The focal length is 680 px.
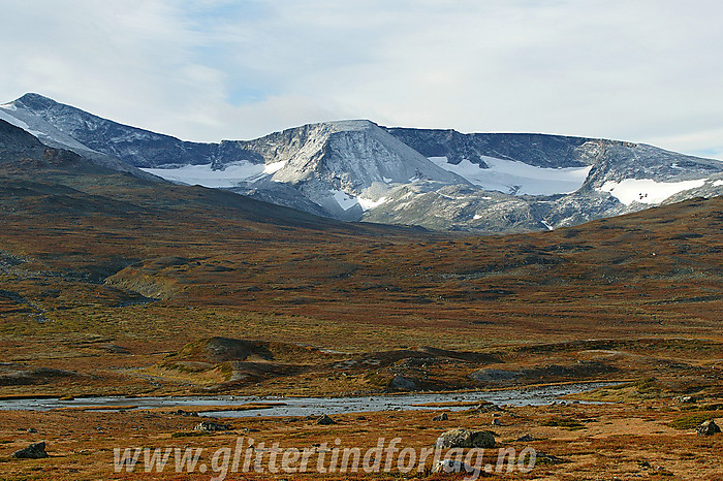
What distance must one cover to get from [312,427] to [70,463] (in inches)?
944

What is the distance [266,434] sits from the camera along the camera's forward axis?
55.0 metres

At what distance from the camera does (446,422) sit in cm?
6224

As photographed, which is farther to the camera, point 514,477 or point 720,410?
point 720,410

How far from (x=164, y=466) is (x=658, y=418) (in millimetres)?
42952

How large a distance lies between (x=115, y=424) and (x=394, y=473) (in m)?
37.0

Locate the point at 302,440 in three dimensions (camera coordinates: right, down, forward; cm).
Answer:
(-436, 1468, 4975)

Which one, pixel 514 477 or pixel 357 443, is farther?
pixel 357 443

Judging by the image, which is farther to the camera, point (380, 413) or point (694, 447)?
point (380, 413)

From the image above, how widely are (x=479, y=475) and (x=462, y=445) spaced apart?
28.9ft

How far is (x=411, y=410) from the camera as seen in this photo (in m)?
75.9

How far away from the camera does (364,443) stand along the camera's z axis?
153ft

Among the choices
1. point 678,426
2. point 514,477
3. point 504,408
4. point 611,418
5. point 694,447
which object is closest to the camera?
point 514,477

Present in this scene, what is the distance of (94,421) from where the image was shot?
63665mm

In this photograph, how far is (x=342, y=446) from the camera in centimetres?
4502

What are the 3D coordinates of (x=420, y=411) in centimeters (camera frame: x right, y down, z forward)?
(651, 1884, 7483)

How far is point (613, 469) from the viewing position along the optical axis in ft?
114

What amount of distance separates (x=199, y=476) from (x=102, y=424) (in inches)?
1229

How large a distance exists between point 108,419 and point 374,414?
2657cm

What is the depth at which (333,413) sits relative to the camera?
245 ft

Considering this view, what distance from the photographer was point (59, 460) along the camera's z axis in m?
40.5

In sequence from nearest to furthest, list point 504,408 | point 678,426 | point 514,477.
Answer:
point 514,477
point 678,426
point 504,408

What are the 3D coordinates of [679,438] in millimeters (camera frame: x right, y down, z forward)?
(21221, 13257, 45865)
